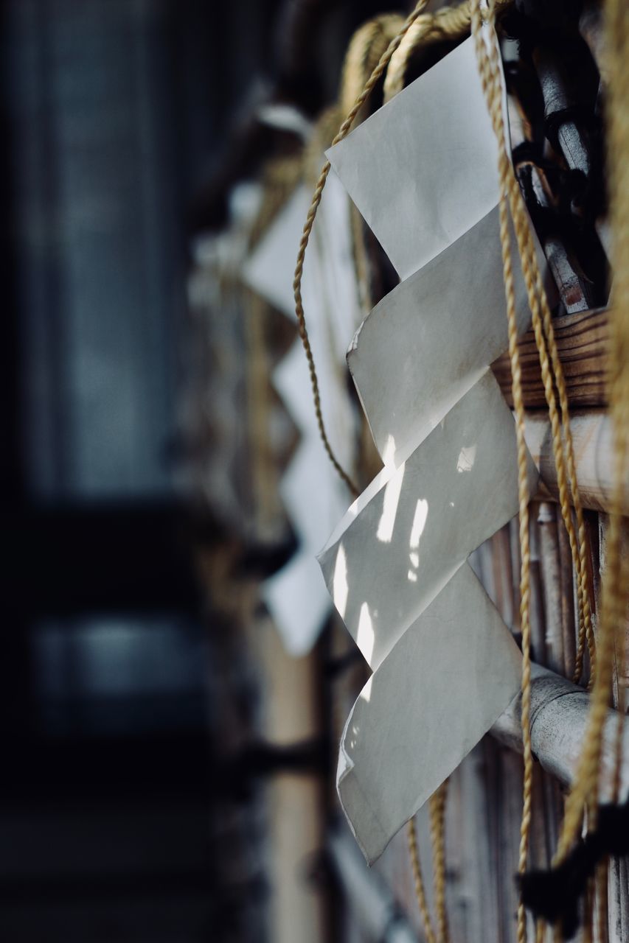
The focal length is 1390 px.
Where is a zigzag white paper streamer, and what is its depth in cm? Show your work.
Location: (428, 454)
Edge pixels: (377, 855), (445, 57)
Size in pixels = sqrt((445 - 377)**2 + (855 - 57)**2) = 801 px
Actual size ~ 37.0 cm
Depth = focal length * actual size / size in pixels = 1390 * 37.0 / 801 = 64.2 cm
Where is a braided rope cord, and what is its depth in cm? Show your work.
Location: (555, 421)
Edge pixels: (494, 54), (593, 667)
Size in pixels = sqrt((593 - 494)**2 + (667 - 54)**2) = 621 px
Actual size ~ 27.3 cm
Depth = focal length * actual size / size in pixels = 1390 * 27.3 / 621 = 61.1 cm
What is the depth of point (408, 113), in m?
0.632
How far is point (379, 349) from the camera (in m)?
0.636
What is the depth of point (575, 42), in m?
0.645
